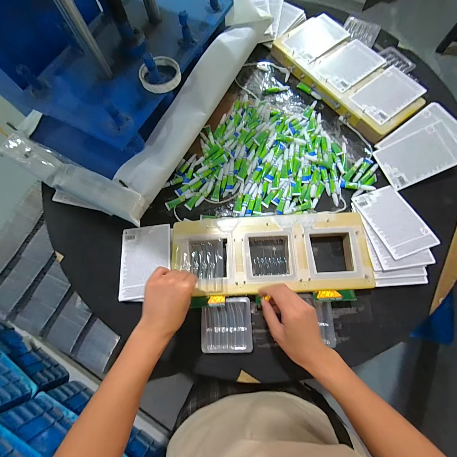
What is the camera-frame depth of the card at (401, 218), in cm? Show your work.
Edges: (372, 191), (418, 251)
Physical size across the view ≈ 17.8 cm
Apparent size = √((418 − 372)² + (251 − 191)²) = 76 px
Focal length ≈ 230 px
Distance from the camera = focal length × physical size / apparent size = 230 × 17.8 / 76 = 53.9 cm
